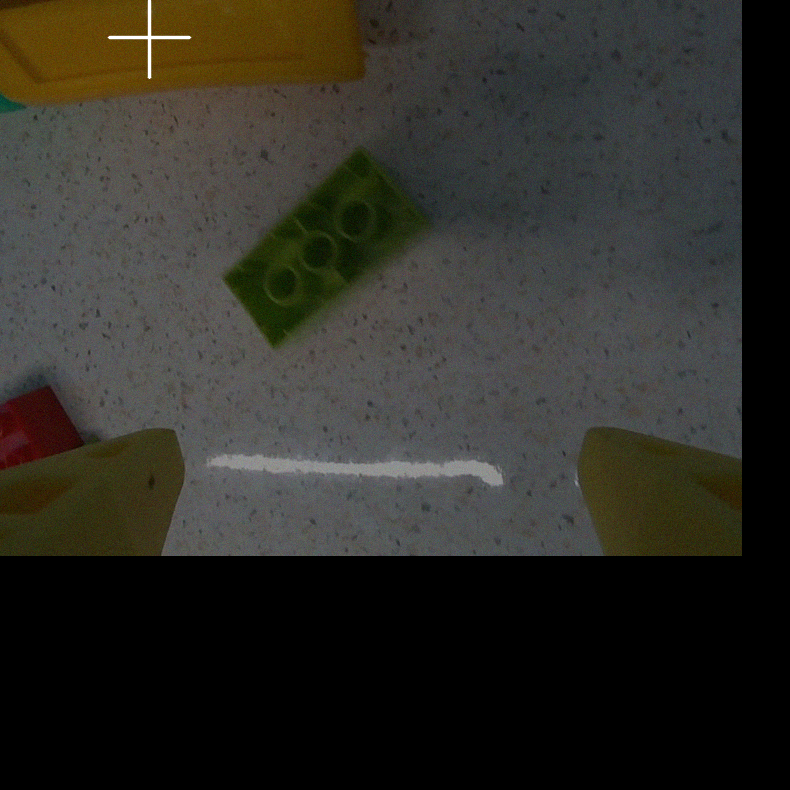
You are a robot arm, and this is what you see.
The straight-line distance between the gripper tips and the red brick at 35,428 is 17 cm.
